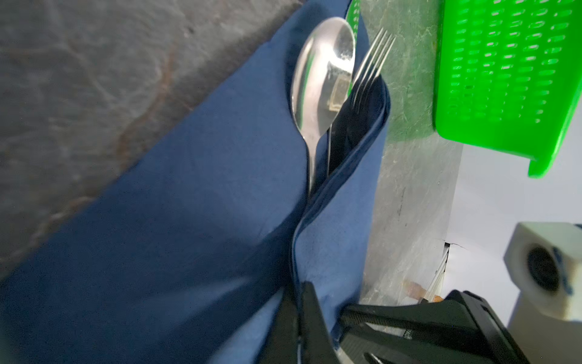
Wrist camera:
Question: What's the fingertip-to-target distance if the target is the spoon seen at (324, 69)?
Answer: 3.7 inches

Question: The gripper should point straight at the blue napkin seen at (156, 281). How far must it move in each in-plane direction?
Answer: 1.7 inches left and 1.3 inches up

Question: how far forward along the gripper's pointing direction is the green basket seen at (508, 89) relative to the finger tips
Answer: 5.2 inches

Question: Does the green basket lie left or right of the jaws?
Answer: right

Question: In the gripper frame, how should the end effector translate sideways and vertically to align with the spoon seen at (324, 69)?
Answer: 0.5 inches right and 3.4 inches up

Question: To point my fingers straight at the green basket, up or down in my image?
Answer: up

